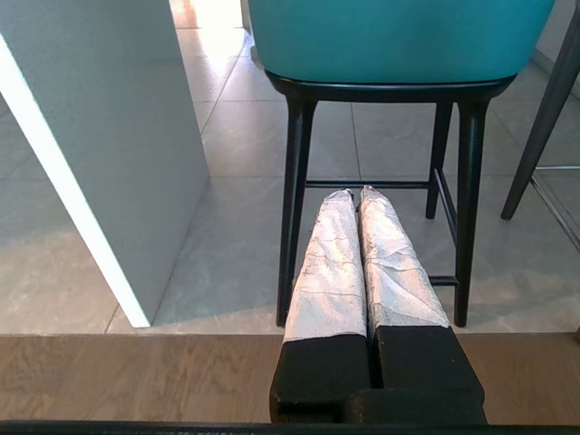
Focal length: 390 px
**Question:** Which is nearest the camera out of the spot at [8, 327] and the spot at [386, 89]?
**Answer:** The spot at [386, 89]

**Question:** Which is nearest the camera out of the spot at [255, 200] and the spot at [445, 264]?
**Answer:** The spot at [445, 264]

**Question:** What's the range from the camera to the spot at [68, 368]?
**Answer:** 0.860 metres

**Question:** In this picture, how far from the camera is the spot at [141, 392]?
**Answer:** 0.806 metres

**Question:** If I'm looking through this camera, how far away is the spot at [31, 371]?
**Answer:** 0.862 metres

